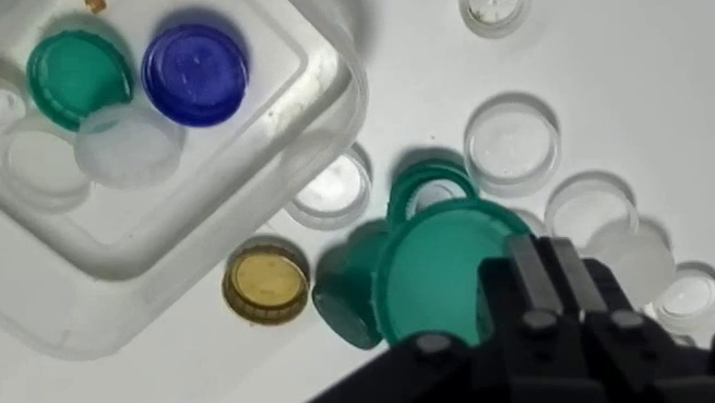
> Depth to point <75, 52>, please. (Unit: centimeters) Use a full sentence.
Point <75, 52> lies at roughly 30 centimeters from the camera.
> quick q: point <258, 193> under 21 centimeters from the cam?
No
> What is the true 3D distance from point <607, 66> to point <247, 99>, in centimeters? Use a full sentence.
Between point <607, 66> and point <247, 99>, the distance is 15 centimeters.
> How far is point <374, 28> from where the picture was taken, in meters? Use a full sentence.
Point <374, 28> sits 0.30 meters from the camera.
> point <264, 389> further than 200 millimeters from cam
Yes
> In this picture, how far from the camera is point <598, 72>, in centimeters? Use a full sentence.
The z-distance from the camera to point <598, 72> is 30 centimeters.
